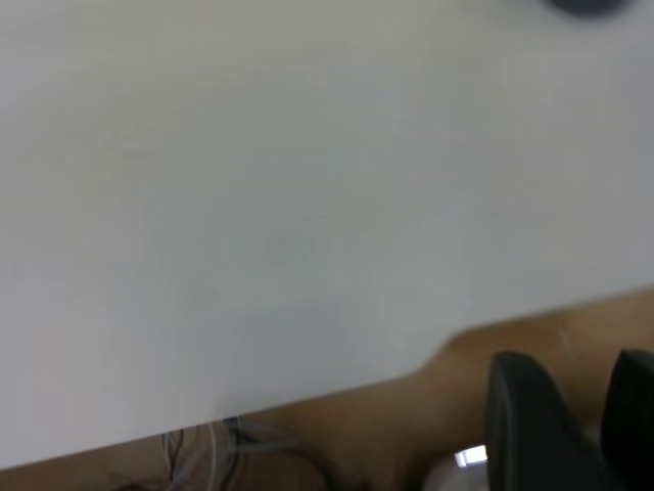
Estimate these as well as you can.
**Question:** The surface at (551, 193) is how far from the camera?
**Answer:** 52.6 centimeters

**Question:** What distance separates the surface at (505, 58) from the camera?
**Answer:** 54.9 centimeters

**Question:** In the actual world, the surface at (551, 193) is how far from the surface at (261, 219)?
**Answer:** 24.4 centimeters

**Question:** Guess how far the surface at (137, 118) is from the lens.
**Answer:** 54.2 centimeters

